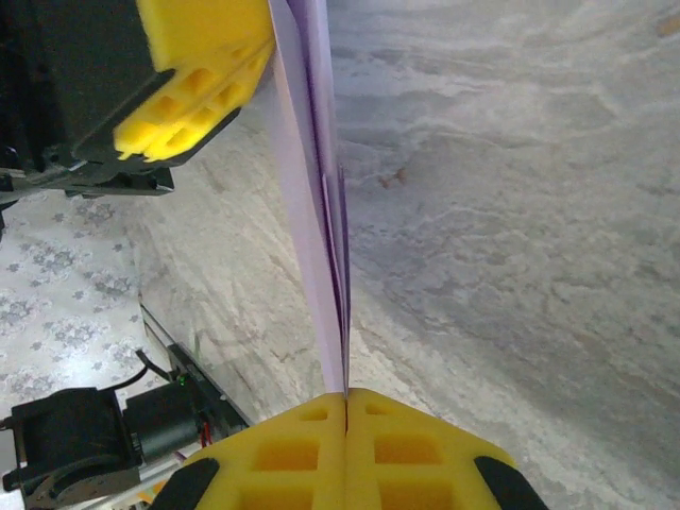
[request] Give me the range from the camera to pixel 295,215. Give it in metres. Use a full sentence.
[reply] Pixel 295,215 lies at roughly 0.172 metres from the camera.
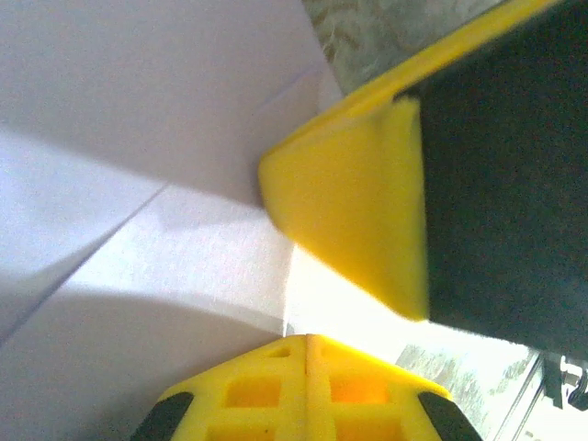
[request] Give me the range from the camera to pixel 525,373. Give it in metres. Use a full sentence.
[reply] Pixel 525,373 lies at roughly 0.222 metres from the camera.
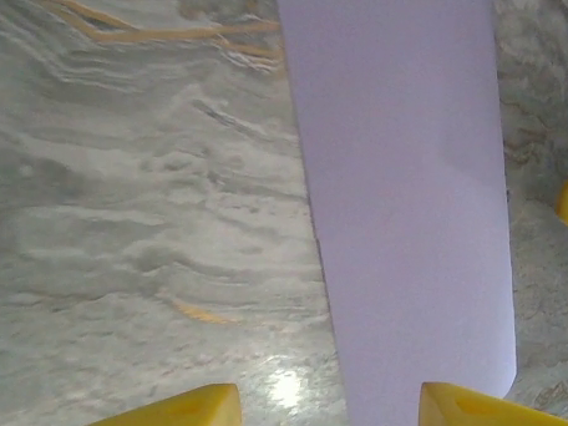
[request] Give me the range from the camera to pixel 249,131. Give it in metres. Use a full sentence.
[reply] Pixel 249,131 lies at roughly 0.146 metres from the camera.
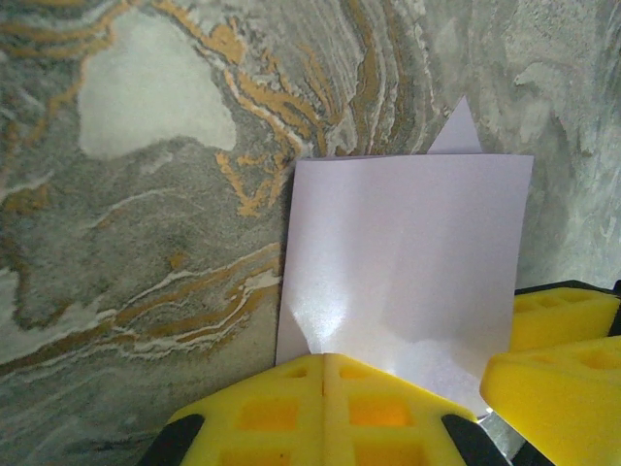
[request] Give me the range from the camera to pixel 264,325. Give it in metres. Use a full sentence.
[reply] Pixel 264,325 lies at roughly 0.077 metres from the camera.
